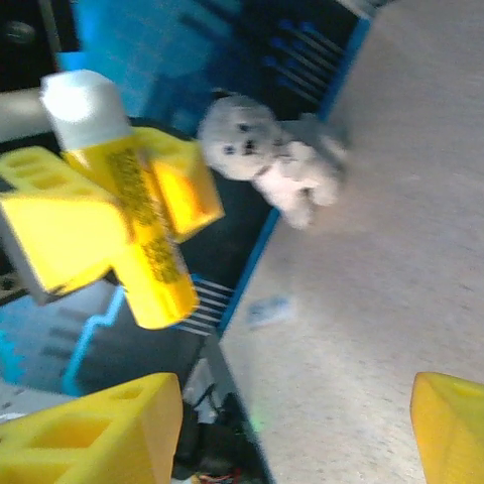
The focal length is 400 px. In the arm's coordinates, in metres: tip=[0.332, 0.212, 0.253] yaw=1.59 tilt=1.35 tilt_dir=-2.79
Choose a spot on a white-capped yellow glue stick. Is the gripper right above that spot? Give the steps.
White-capped yellow glue stick: pixel (81, 100)
Where the gripper would land: right of the picture
Error right in the picture ≈ -0.013 m
Error up in the picture ≈ 0.081 m
Picture right, in the arm's axes = (cos(yaw), sin(yaw)) = (cos(1.59), sin(1.59)) = (-0.019, 1.000)
Picture up, in the arm's axes = (-sin(yaw), cos(yaw)) = (-1.000, -0.019)
Move = error right * picture right + error up * picture up = -0.013 * (-0.019, 1.000) + 0.081 * (-1.000, -0.019) = (-0.081, -0.015) m
Goal = tip + move = (0.332, 0.212) + (-0.081, -0.015) = (0.251, 0.197) m
Distance to move = sqrt((-0.081)^2 + (-0.015)^2) = 0.082 m
Lined up (within 0.02 m)? 0.082 >= 0.02, so no
